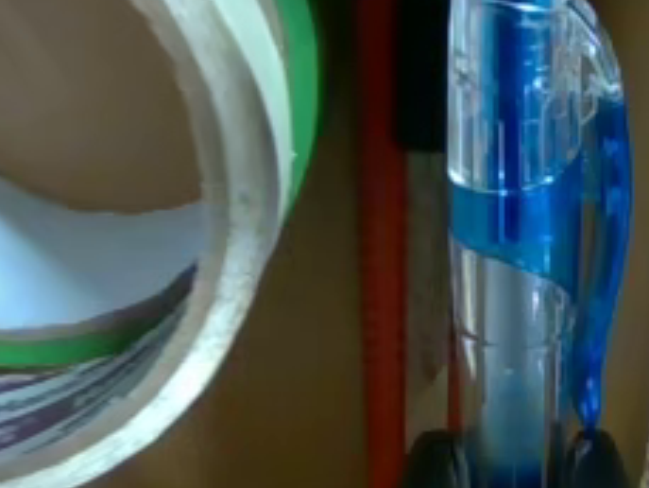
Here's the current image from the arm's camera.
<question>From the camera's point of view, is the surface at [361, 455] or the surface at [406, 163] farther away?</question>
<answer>the surface at [361, 455]</answer>
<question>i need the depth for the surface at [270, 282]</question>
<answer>0.199 m</answer>
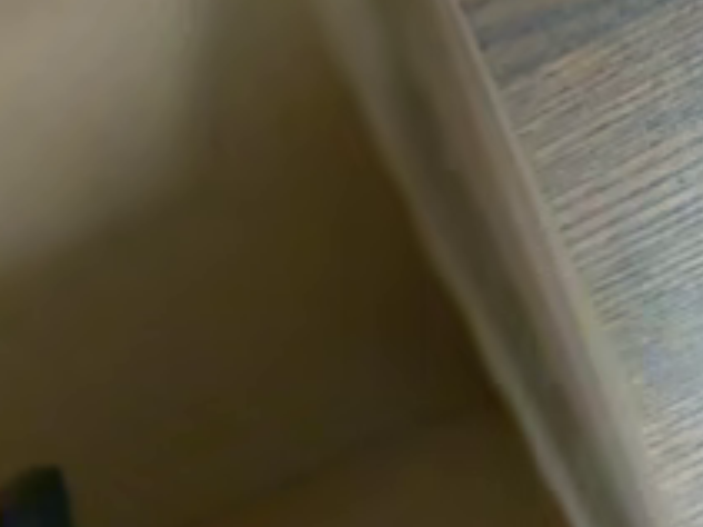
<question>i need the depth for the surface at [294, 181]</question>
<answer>0.188 m</answer>
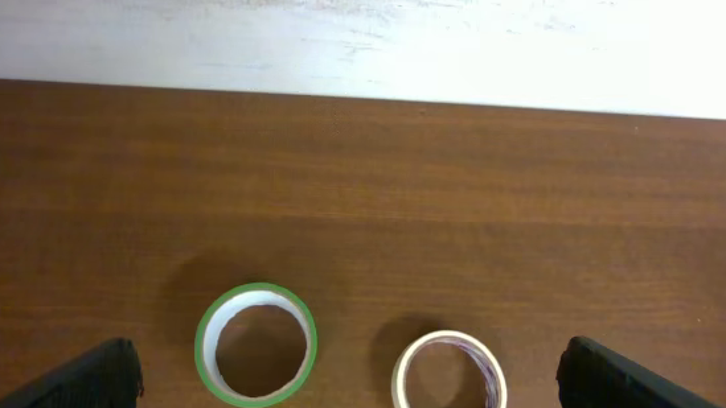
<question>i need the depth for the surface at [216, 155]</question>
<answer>0.433 m</answer>
